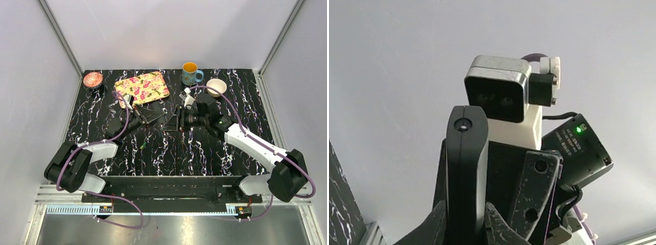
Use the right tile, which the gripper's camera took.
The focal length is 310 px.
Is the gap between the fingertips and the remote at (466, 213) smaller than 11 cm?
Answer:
Yes
